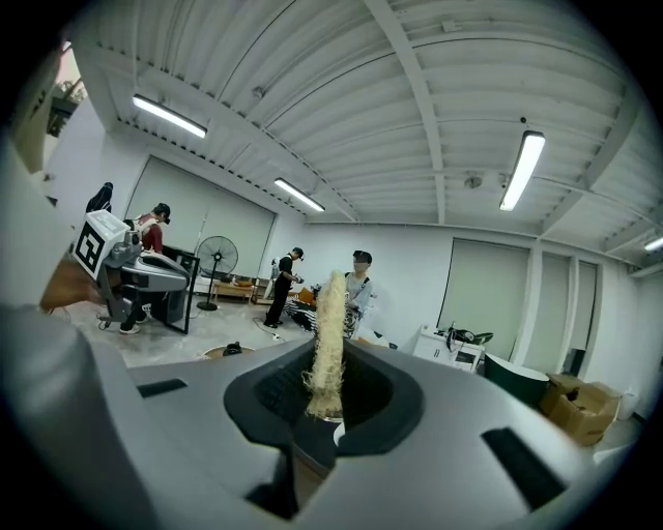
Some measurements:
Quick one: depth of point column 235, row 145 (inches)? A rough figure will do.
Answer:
About 80 inches from the camera.
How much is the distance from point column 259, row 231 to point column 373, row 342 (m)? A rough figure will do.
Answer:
That's roughly 3.97 metres.
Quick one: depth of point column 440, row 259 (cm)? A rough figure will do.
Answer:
Approximately 261 centimetres.
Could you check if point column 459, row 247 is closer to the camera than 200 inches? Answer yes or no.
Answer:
Yes
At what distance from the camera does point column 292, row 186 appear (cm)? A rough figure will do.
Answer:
253 centimetres.
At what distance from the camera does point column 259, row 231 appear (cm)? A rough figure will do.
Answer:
418 centimetres from the camera.
